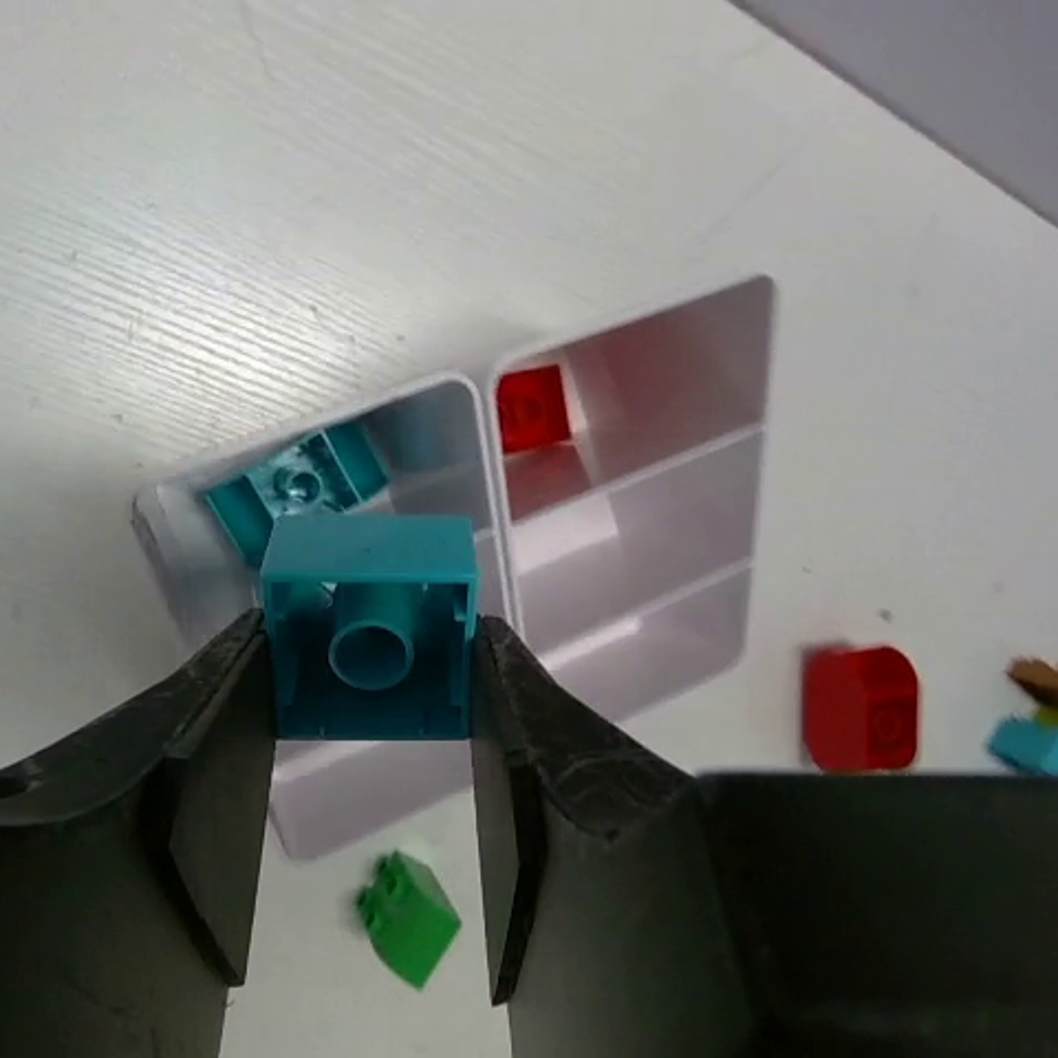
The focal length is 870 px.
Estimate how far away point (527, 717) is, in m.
0.095
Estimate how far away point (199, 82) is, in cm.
32.3
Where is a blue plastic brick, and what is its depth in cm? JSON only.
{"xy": [366, 594], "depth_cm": 12.8}
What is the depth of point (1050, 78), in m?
0.409
